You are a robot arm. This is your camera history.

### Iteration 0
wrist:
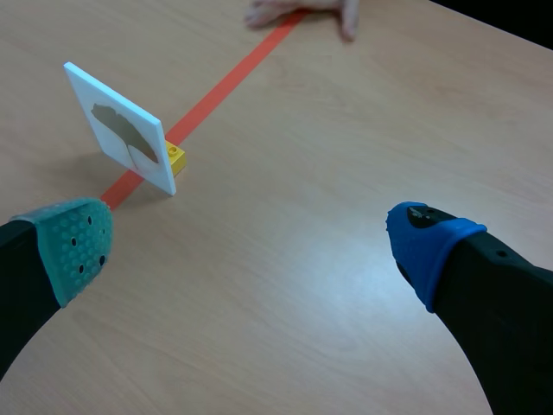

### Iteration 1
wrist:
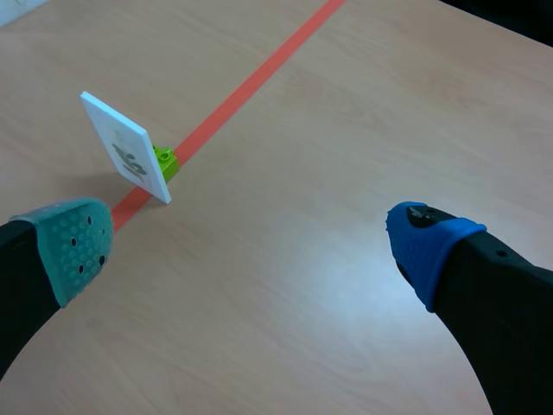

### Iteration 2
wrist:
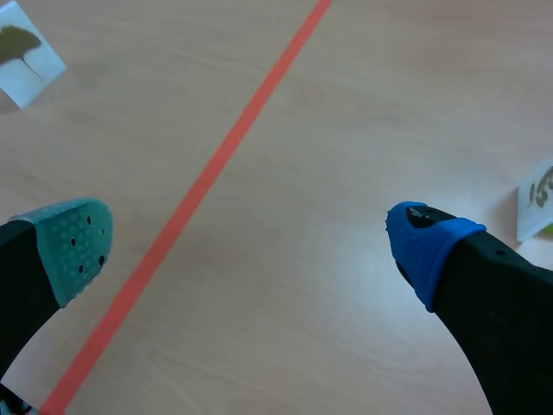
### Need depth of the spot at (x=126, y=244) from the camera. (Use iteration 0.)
approx. 29.9 cm

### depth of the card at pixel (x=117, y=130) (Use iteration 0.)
approx. 28.0 cm

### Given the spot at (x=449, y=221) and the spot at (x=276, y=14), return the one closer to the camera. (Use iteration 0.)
the spot at (x=449, y=221)

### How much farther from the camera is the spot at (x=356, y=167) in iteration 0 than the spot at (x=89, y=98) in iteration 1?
11.6 cm

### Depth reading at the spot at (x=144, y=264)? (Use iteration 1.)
approx. 29.7 cm

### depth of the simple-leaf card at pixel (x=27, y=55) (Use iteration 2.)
approx. 43.7 cm

